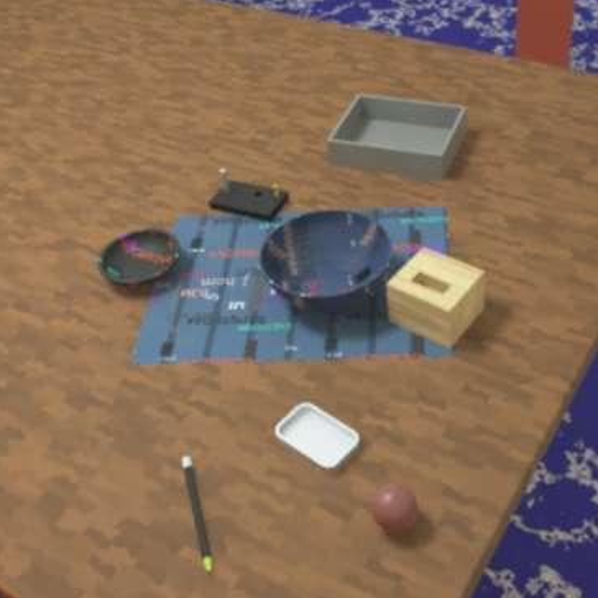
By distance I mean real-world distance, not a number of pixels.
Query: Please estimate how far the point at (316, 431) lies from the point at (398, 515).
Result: 13.9 cm.
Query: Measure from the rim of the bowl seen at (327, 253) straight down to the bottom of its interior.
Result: 5.5 cm.
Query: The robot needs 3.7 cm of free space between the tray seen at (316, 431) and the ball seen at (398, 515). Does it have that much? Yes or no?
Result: Yes.
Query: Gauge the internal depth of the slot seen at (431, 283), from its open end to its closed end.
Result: 1.7 cm.
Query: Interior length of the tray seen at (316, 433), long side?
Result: 6.9 cm.
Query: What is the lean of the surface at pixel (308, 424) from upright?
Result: 90°.
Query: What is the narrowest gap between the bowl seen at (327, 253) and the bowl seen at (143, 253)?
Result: 11.3 cm.
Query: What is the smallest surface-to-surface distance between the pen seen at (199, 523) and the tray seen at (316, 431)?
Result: 8.3 cm.
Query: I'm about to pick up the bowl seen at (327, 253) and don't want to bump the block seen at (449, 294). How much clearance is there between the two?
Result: 1.3 cm.
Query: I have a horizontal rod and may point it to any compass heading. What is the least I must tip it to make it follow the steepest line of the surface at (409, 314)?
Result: 90°.
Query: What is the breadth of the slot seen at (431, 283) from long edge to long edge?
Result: 1.7 cm.
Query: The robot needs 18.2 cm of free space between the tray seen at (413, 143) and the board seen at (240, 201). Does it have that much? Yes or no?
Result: No.
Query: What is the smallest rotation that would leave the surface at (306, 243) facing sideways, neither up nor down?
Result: 38°.
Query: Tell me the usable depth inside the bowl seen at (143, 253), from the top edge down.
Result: 2.1 cm.
